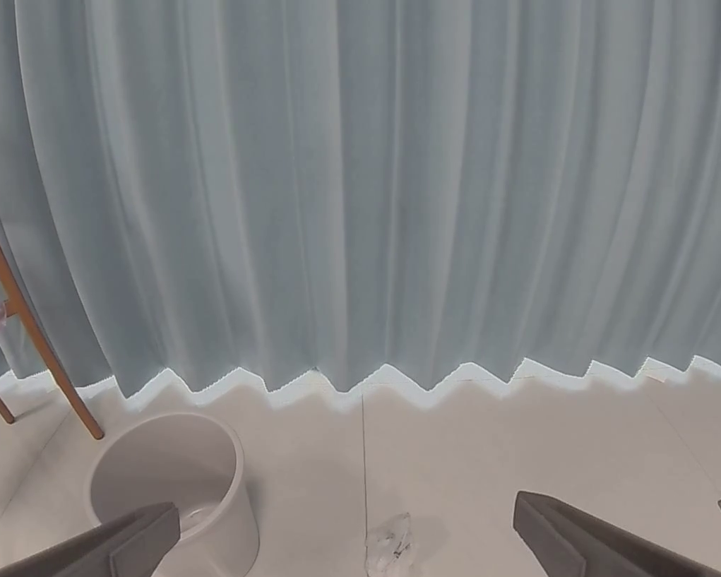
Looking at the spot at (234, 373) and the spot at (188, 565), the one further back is the spot at (234, 373).
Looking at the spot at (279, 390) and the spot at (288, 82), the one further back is the spot at (279, 390).
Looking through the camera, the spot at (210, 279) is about 78.8 cm away.
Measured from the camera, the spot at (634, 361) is 81.2 cm away.
